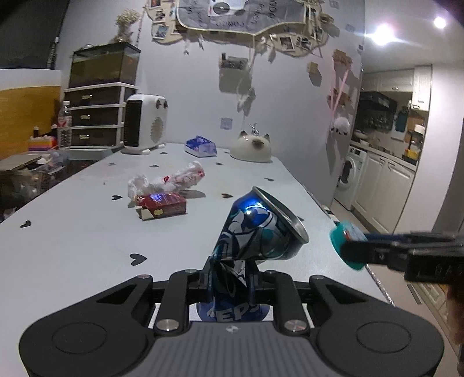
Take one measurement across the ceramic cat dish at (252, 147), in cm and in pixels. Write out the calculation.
Real size ≈ 16.0 cm
Edge pixels: (233, 144), (271, 150)
Apparent size = √((271 − 233)² + (150 − 144)²) = 38 px
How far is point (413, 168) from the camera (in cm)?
144.1
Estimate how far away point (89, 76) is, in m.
0.662
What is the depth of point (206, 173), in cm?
63.3
